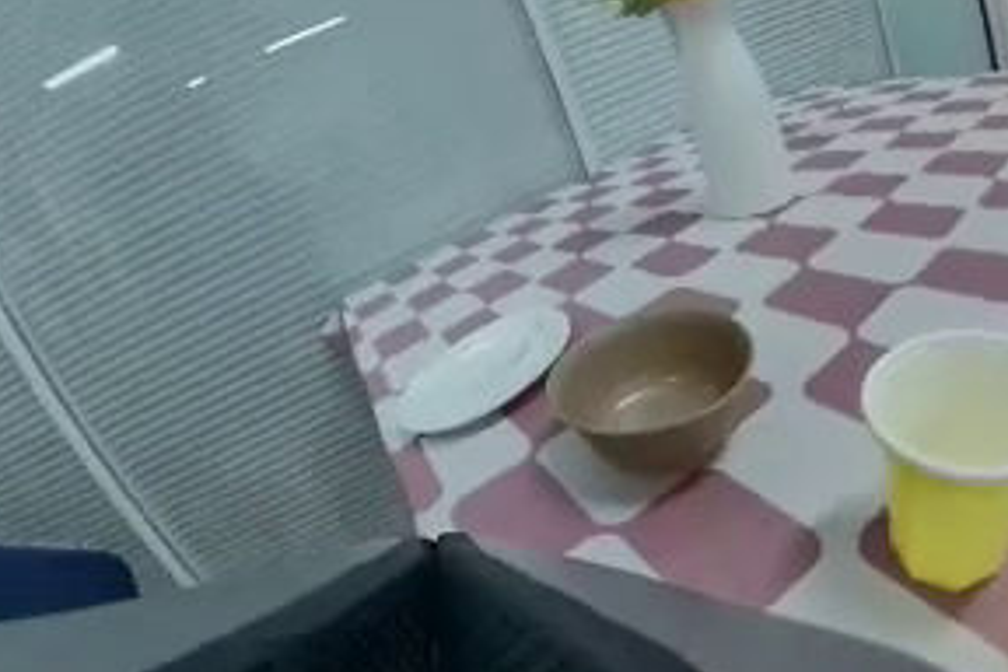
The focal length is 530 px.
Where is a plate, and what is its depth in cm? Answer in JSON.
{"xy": [484, 362], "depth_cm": 47.9}
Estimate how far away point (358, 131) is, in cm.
92.8
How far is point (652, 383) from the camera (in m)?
0.320
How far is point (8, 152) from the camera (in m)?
0.778
